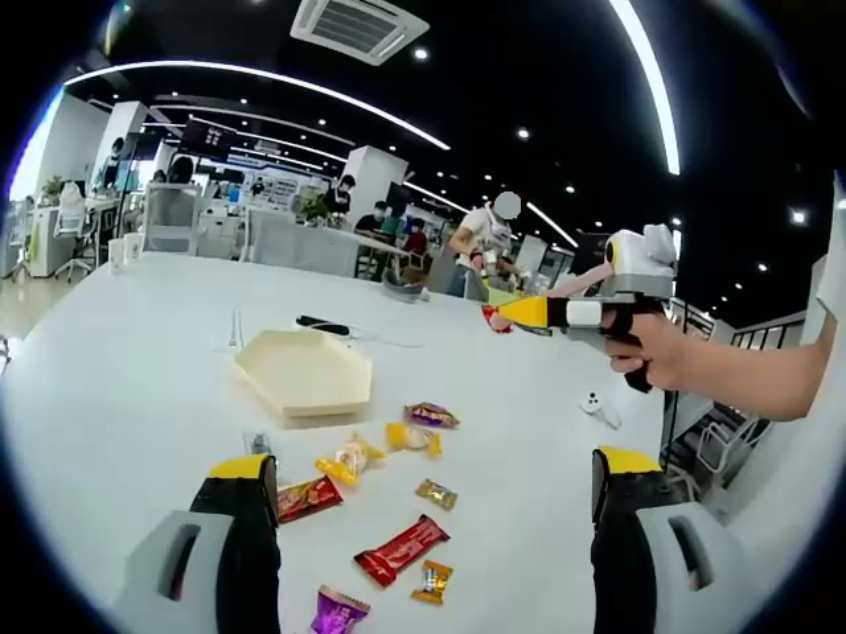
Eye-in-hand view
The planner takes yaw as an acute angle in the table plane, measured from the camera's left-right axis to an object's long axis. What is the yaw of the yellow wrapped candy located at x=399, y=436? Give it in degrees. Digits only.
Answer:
1
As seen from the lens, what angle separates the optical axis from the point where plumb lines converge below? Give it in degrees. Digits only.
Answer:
74
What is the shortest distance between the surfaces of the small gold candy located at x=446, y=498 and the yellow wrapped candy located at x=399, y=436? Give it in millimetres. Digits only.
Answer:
55
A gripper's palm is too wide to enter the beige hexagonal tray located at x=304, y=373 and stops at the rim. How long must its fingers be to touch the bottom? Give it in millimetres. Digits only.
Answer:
27
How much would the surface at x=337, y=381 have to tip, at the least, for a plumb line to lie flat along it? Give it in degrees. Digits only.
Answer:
87
